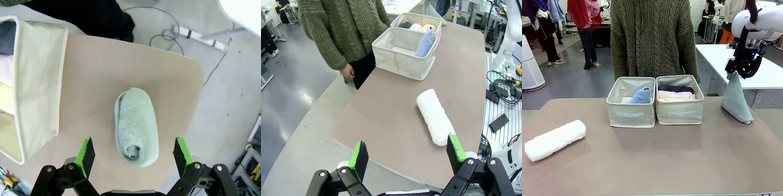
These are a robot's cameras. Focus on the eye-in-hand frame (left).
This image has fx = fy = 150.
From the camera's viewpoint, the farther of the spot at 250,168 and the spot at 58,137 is the spot at 250,168.
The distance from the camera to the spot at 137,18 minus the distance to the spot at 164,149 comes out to seventy centimetres.
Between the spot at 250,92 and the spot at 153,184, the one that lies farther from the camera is the spot at 250,92.
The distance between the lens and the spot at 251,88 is one hundred twelve centimetres.
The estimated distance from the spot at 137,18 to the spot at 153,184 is one hundred eleven centimetres.
